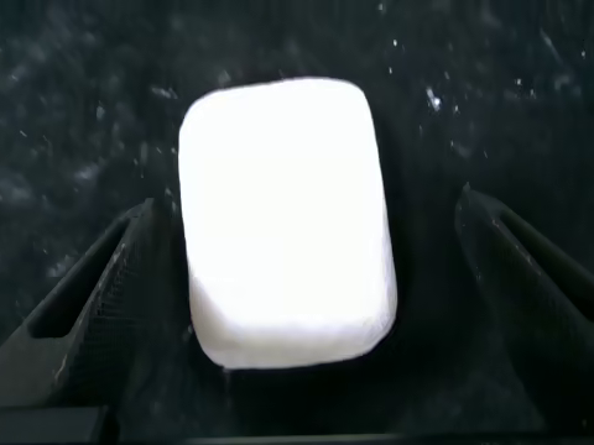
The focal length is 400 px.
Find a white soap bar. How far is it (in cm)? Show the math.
Position in the image: (290, 260)
Edges: (266, 84), (302, 365)
Size in the image = √((302 − 266)² + (365 − 84)²) = 283 px
Real size ≈ 8.6 cm
Distance from the camera = focal length × real size / size in the image = 400 × 8.6 / 283 = 12.2 cm
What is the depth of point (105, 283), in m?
0.082
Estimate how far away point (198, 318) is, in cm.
11.8
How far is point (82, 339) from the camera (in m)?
0.071
